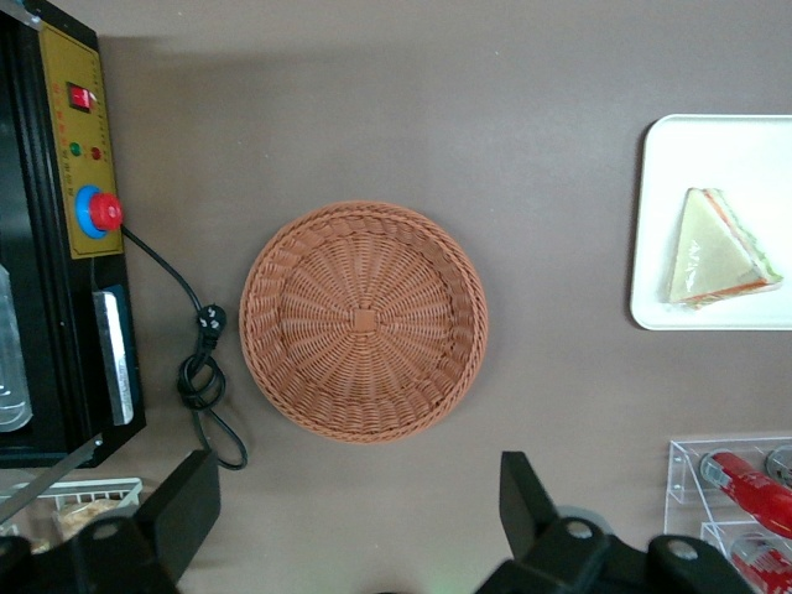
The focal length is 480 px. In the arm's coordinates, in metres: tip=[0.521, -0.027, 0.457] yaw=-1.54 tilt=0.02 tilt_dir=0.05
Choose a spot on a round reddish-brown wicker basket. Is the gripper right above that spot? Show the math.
Round reddish-brown wicker basket: pixel (364, 308)
Spot straight below the gripper: (387, 293)
Offset right in the picture ≈ -0.030 m
Offset up in the picture ≈ -0.018 m
Picture right, in the arm's axes = (cos(yaw), sin(yaw)) = (cos(-1.54), sin(-1.54)) = (0.031, -1.000)
Picture up, in the arm's axes = (-sin(yaw), cos(yaw)) = (1.000, 0.031)
Move = offset right × picture right + offset up × picture up = -0.030 × (0.031, -1.000) + (-0.018) × (1.000, 0.031) = (-0.019, 0.029) m
New position = tip + move = (0.521, -0.027) + (-0.019, 0.029) = (0.502, 0.002) m
Length of the move = √((-0.019)² + 0.029²) = 0.035 m
Lined up (within 0.02 m)? 0.035 ≥ 0.02, so no
